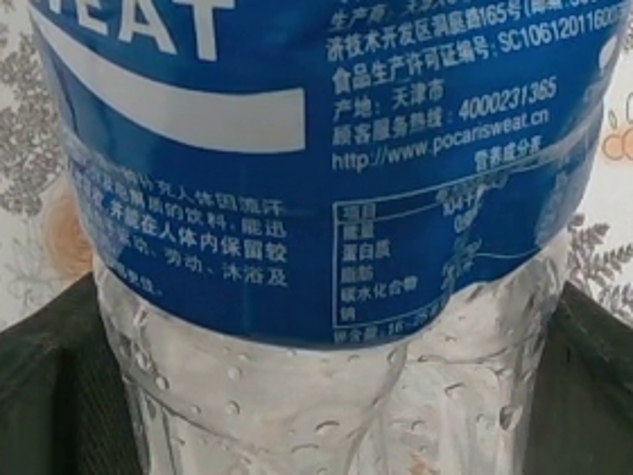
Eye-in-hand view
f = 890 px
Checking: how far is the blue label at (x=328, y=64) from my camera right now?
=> The blue label at (x=328, y=64) sits about 67 mm away.
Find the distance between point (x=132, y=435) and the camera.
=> I'd estimate 125 mm.
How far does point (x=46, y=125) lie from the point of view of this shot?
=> Close to 379 mm.
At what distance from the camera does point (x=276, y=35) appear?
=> Maybe 66 mm.
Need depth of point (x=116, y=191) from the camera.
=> 84 mm, roughly.
